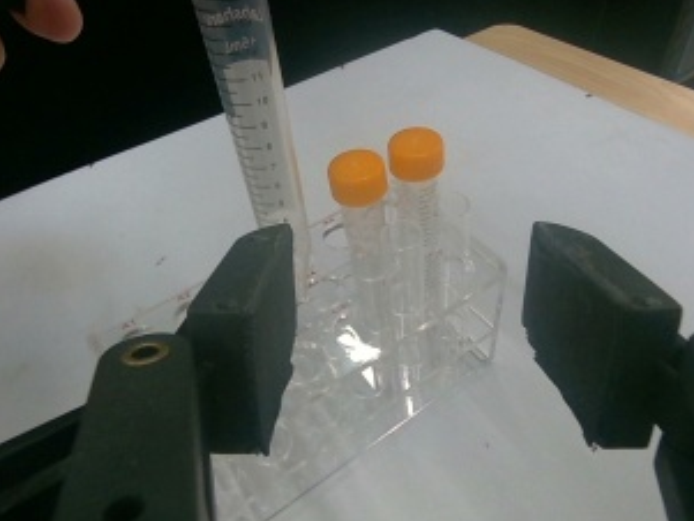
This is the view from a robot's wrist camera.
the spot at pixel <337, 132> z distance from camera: 16in.
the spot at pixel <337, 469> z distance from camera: 9in.
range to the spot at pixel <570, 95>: 16in.
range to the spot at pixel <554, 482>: 8in.
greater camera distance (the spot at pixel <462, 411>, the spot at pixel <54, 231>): The spot at pixel <54, 231>.
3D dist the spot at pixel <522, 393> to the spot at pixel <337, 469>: 4in.
